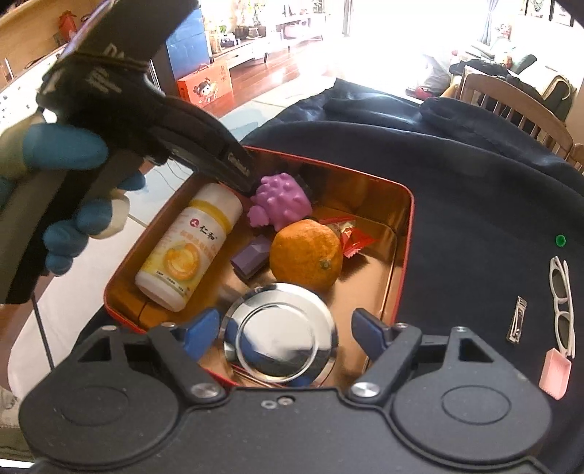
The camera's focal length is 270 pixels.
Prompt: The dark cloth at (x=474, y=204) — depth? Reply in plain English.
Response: Around 0.266 metres.

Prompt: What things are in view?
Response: A tray holding a bottle, an orange fruit, a purple toy, a dark purple block, a red wrapper and a shiny round metal object sits on a dark cloth, with sunglasses, a wooden chair and gripper parts also in view.

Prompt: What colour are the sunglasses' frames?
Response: The sunglasses' frames are white.

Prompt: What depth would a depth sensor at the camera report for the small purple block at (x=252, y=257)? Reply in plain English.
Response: Maybe 0.217 metres.

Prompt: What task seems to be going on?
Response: Someone seems to be using a hand-held gripper to pick up or place items in a tray.

